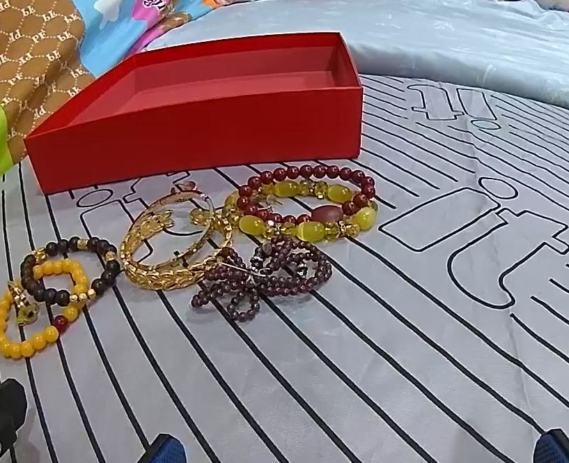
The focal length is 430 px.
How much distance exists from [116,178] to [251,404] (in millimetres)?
210

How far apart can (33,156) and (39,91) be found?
174 mm

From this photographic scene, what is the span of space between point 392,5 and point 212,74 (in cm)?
49.2

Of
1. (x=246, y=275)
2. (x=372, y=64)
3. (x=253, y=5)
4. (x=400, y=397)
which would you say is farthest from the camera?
(x=253, y=5)

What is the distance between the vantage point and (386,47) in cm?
45.6

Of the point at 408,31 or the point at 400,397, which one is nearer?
the point at 400,397

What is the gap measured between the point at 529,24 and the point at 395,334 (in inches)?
36.69

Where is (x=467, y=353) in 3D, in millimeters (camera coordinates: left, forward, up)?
(-70, 151, -46)

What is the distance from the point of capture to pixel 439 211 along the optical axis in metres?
0.229

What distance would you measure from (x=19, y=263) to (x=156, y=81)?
313mm

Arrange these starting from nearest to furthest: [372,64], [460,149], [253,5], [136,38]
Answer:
[460,149]
[372,64]
[136,38]
[253,5]

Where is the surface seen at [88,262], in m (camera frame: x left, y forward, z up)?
(0.110, 0.225, -0.012)

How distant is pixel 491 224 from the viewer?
217 millimetres

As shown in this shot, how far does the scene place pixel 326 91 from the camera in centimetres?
25.4

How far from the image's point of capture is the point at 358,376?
148 mm

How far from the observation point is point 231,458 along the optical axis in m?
0.127

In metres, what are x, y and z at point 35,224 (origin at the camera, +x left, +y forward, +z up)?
(0.172, 0.265, 0.014)

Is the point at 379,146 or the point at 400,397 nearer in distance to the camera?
the point at 400,397

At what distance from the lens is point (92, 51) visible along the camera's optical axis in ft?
1.576

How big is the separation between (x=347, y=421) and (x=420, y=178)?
17.1 centimetres

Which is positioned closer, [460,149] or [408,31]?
[460,149]

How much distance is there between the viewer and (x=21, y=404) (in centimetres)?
13.5

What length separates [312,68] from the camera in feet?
1.538
